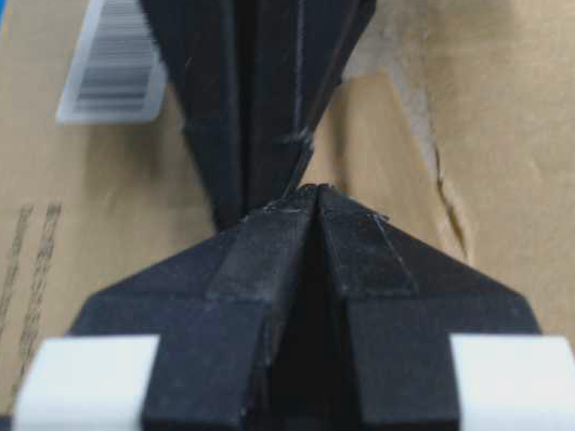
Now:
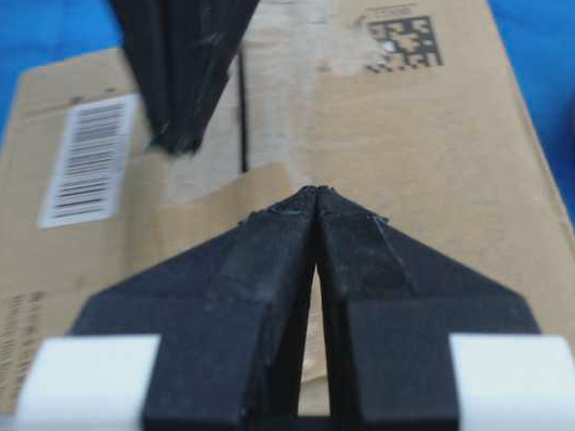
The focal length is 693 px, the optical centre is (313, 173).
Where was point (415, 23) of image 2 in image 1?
out of view
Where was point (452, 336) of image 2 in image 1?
on the gripper
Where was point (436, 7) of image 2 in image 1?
out of view
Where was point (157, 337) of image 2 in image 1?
on the gripper
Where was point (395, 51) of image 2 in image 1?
out of view
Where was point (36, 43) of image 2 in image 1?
out of view
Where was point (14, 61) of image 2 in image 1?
out of view
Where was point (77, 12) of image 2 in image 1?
out of view
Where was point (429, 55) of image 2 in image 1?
out of view
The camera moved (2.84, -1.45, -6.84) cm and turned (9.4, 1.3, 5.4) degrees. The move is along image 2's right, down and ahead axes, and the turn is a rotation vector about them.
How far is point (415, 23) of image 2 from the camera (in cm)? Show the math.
In image 1: out of view, so can't triangulate
Depth ≈ 28.7 cm
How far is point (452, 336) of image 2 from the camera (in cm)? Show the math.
In image 1: it moves with the camera, so can't triangulate
Depth ≈ 6.9 cm
